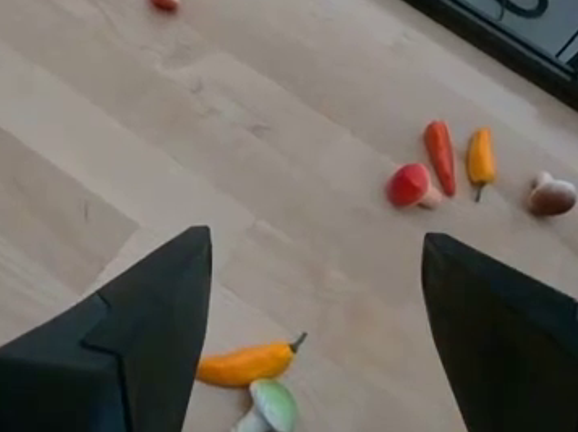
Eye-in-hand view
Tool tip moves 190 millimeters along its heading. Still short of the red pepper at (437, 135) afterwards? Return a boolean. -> True
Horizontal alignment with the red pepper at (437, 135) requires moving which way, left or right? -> Right.
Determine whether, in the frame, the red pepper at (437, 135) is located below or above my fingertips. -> Above.
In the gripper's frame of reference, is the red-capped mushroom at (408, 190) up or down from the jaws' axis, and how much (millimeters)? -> 77 millimeters down.
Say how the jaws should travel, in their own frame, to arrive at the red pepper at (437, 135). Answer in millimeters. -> 104 millimeters right / 57 millimeters down / 254 millimeters forward.
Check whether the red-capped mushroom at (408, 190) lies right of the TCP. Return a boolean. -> True
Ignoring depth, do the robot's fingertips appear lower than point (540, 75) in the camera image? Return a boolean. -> True.
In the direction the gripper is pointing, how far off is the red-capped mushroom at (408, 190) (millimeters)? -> 206 millimeters.
